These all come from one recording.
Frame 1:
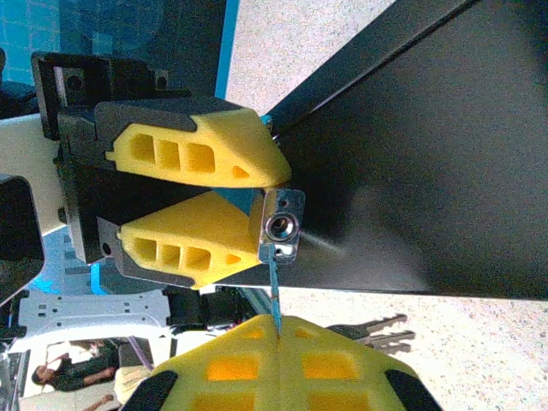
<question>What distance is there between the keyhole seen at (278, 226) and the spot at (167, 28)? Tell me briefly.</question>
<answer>About 28.0 in.</answer>
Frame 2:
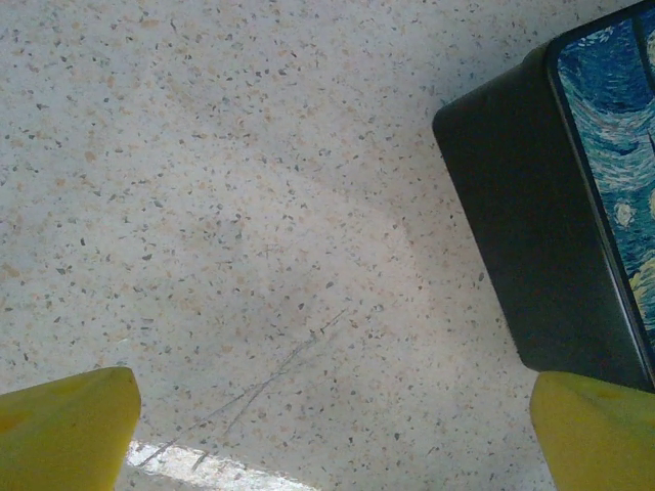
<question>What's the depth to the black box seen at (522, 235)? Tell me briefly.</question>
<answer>Roughly 7.8 in from the viewpoint.</answer>
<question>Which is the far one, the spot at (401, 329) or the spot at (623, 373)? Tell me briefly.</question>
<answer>The spot at (401, 329) is farther.</answer>
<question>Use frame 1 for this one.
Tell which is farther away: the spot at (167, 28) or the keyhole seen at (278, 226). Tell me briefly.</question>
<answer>The spot at (167, 28) is the farther one.</answer>
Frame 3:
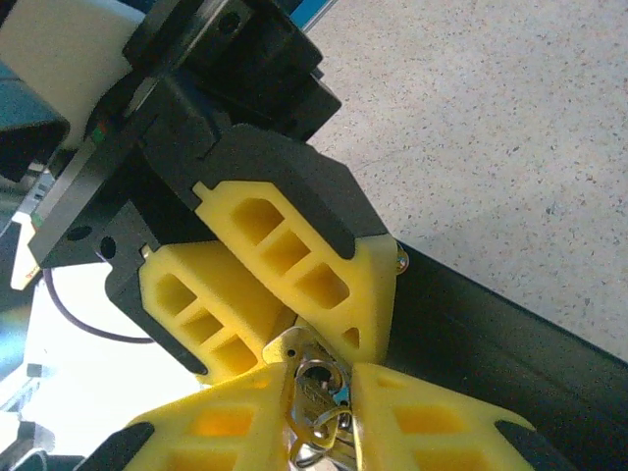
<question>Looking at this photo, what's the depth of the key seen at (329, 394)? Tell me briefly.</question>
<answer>About 3.7 in from the camera.</answer>
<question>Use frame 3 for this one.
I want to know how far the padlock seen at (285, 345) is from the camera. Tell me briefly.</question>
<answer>Estimated at 3.9 in.</answer>
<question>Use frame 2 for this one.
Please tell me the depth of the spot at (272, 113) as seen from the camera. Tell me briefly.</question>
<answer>Approximately 8.0 in.</answer>
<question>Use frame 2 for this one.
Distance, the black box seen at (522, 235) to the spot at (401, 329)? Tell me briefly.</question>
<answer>3.2 in</answer>
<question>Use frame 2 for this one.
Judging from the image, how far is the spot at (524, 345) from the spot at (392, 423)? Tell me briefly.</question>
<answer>Best guess: 3.6 in.</answer>
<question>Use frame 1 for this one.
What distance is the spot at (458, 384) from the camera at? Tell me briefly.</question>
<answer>Looks like 10.4 in.</answer>
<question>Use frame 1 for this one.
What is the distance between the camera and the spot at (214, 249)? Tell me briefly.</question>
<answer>5.3 in, roughly.</answer>
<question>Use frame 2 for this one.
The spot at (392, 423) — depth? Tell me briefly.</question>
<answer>It's roughly 8.9 in from the lens.</answer>
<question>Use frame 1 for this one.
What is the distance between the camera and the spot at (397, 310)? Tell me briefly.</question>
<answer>Approximately 12.4 in.</answer>
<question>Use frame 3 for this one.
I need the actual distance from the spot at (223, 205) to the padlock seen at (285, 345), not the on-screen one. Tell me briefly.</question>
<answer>roughly 1.5 in</answer>
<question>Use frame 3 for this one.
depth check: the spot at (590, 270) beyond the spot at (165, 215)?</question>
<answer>yes</answer>
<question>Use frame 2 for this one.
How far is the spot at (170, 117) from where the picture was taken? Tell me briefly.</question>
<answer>Roughly 7.5 in.</answer>
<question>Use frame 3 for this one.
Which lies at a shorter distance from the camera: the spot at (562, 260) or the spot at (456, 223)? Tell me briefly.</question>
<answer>The spot at (562, 260) is nearer the lens.</answer>
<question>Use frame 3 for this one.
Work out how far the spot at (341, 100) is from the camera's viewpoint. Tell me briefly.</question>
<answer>18.9 in or so.</answer>
